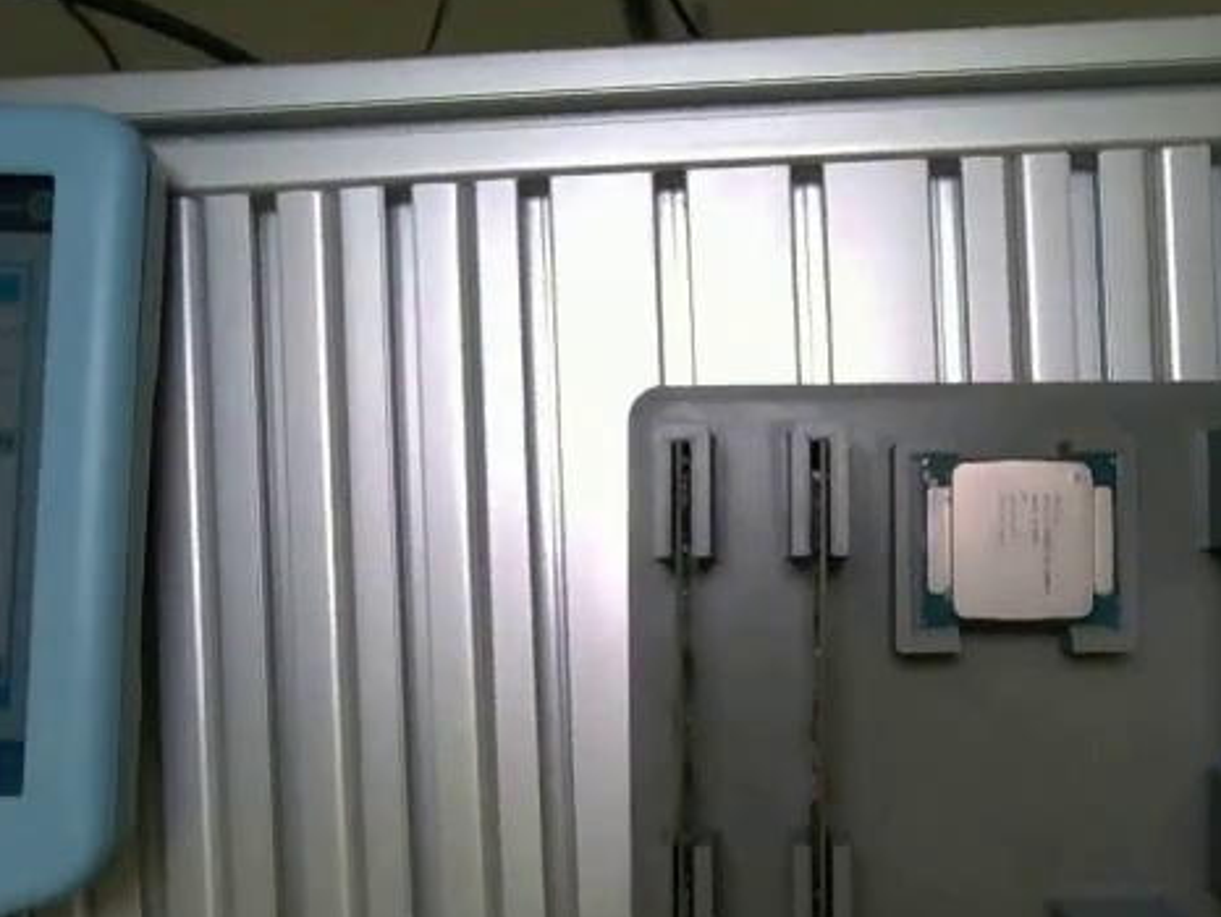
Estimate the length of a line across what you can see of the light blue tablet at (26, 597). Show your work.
Actual span ≈ 20.9 cm
Edges: (26, 108), (26, 905)
Span in pixels = 905 − 108 = 797 px
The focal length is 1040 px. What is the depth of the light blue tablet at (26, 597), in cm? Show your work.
Depth = focal length × actual span / span in pixels = 1040 × 20.9 / 797 = 27.3 cm
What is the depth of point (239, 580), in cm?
30.1
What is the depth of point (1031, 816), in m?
0.29
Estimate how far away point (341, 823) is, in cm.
30.0
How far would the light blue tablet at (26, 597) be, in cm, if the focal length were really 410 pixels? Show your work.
Depth = focal length × actual span / span in pixels = 410 × 20.9 / 797 = 10.8 cm
